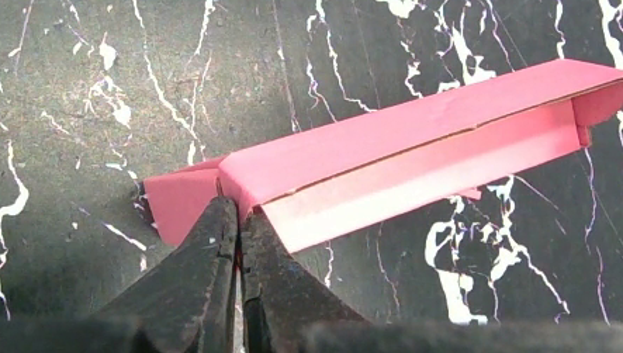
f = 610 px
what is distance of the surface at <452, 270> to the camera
281 millimetres
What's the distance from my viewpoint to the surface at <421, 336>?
35 millimetres
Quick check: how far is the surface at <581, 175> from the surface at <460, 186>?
164 millimetres
